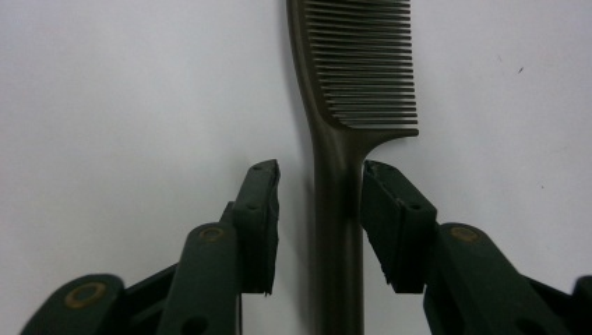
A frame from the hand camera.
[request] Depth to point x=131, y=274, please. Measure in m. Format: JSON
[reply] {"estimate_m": 0.119}
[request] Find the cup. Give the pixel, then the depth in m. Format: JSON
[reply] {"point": null, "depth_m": null}
